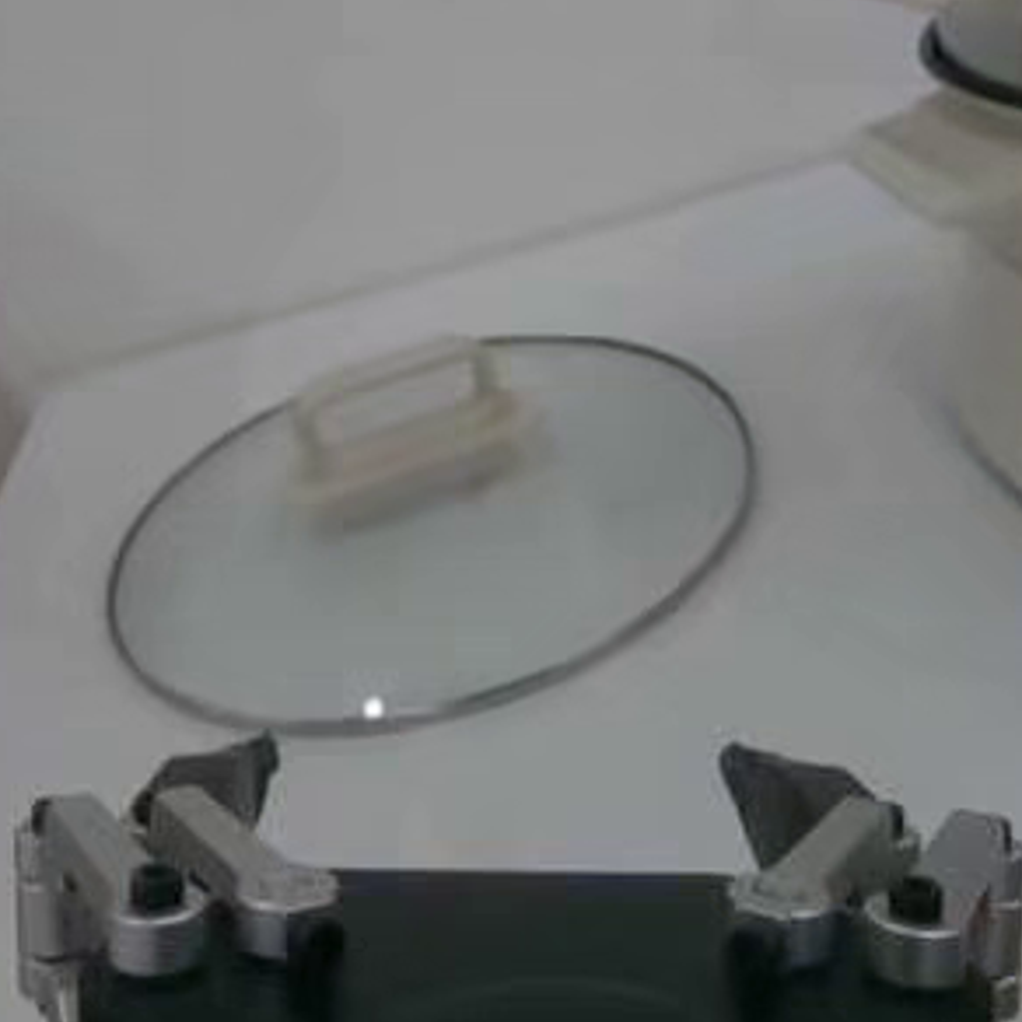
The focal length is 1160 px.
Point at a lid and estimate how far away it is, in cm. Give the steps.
Position in the image: (460, 519)
Edges: (112, 633), (745, 432)
Size in the image = √((745 − 112)² + (633 − 432)²) = 664 px
Actual size ≈ 27.4 cm
Distance from the camera = focal length × actual size ÷ size in the image = 1160 × 27.4 ÷ 664 = 47.9 cm
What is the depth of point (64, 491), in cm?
59.3
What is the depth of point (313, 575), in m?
0.469
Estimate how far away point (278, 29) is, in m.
0.647
